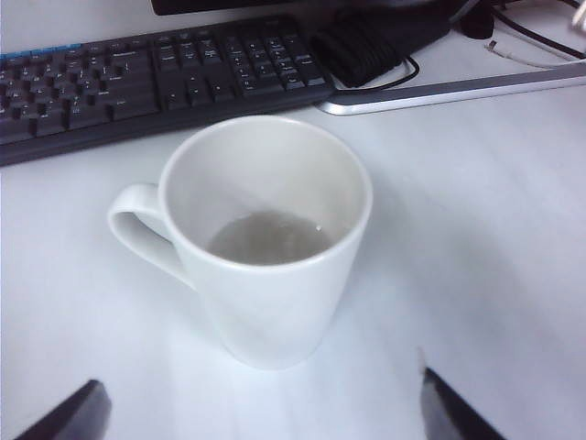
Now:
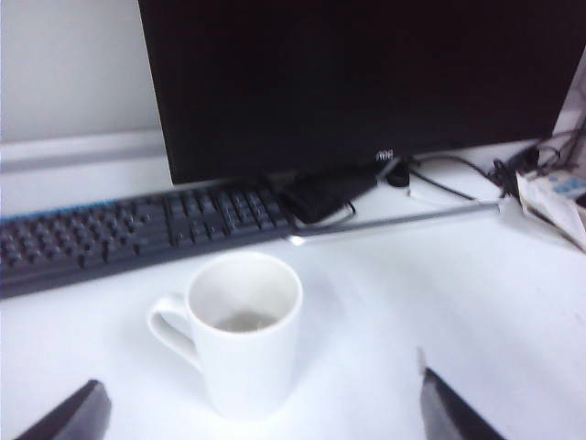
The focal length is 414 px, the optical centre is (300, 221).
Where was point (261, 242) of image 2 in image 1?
[284, 110]
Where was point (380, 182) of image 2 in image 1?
[452, 31]
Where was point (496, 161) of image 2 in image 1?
out of view
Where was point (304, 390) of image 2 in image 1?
[348, 322]
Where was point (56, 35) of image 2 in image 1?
out of view
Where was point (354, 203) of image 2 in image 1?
[417, 58]
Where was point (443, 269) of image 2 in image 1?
[542, 156]
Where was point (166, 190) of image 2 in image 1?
[151, 29]
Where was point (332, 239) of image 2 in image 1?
[385, 109]
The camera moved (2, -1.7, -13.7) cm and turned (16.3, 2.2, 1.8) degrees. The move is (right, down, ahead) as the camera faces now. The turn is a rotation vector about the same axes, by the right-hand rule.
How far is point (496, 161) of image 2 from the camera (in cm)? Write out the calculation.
Match in image 1: out of view, so can't triangulate
Depth by eye ≈ 73.0 cm
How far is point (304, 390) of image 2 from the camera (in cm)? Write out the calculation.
Match in image 1: (348, 322)
Lens distortion: small
Without the rotation = (348, 322) rotated by (-16.3, -2.2, -1.8) degrees = (342, 458)
Parallax in y = 458 - 390 = 68 px
Pixels from centre = 458 - 221 = 237 px
Depth = (focal length * move down - pixels from centre * move ahead) / parallax = (414 * (-1.7) - 237 * (-13.7)) / 68 = (-703.8 - (-3246.9)) / 68 = 2543.1 / 68 = 37.4 cm
